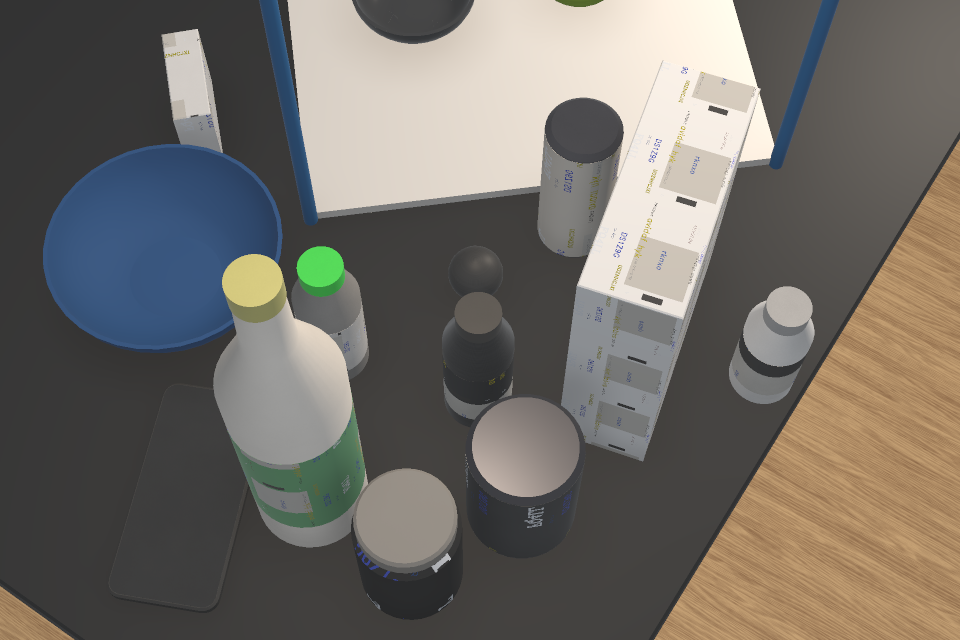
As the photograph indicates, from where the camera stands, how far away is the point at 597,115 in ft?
3.133

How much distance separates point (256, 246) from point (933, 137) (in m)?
0.529

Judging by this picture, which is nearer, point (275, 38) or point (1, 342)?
point (275, 38)

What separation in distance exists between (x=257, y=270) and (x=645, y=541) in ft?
1.236

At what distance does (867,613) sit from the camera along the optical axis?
5.964ft

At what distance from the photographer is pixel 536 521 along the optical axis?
884mm

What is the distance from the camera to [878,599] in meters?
1.826

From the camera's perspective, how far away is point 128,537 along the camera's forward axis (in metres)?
0.949

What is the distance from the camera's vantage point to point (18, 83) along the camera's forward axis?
44.51 inches

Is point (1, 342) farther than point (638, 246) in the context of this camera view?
Yes

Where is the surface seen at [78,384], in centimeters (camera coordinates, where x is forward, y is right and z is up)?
(100.9, -28.5, -4.6)

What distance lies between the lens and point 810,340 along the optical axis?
94.3cm

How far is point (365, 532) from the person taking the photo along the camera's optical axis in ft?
2.769

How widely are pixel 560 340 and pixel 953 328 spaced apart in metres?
1.155

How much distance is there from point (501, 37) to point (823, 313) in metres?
0.339

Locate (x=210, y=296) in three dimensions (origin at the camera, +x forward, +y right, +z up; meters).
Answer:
(1.038, -0.197, 0.017)

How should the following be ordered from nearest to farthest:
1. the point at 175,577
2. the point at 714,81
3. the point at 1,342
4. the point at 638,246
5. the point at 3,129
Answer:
the point at 638,246, the point at 714,81, the point at 175,577, the point at 1,342, the point at 3,129
